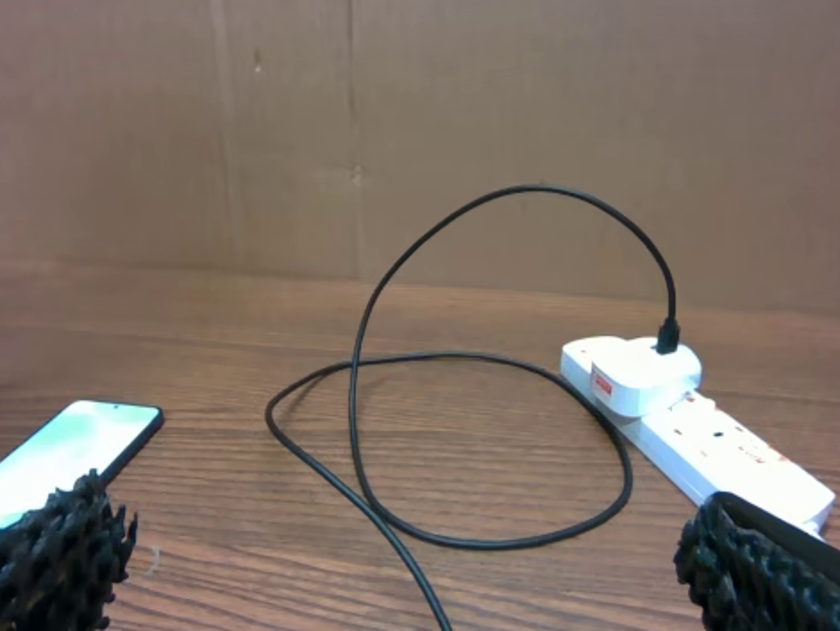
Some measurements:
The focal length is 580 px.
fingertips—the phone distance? ~37.4 centimetres
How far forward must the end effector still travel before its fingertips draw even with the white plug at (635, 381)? ~25.1 centimetres
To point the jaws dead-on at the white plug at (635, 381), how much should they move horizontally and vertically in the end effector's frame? 13.8 centimetres right, 12.8 centimetres down
